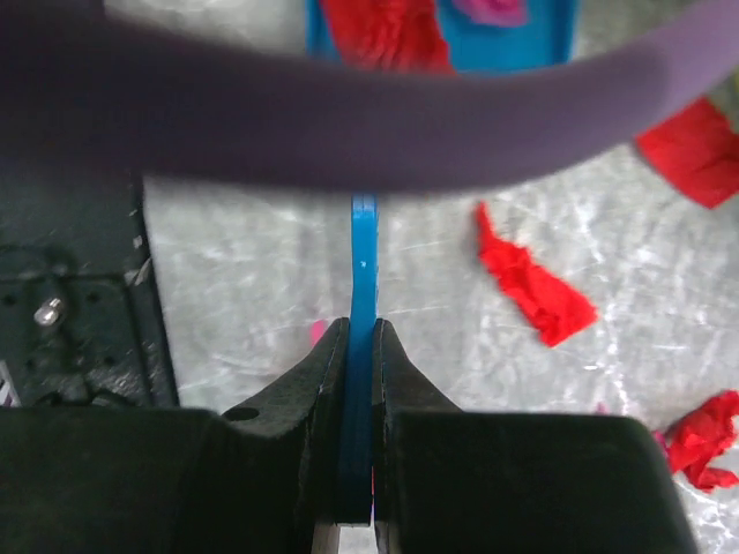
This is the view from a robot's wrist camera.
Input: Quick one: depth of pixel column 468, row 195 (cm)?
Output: 25.3 cm
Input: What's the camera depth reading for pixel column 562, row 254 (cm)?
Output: 27.9 cm
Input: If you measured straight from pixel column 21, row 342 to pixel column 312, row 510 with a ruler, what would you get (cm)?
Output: 26.0 cm
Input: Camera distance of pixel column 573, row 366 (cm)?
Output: 32.0 cm
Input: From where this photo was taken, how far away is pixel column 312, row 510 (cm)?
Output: 6.2 cm
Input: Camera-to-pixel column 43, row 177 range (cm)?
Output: 21.4 cm
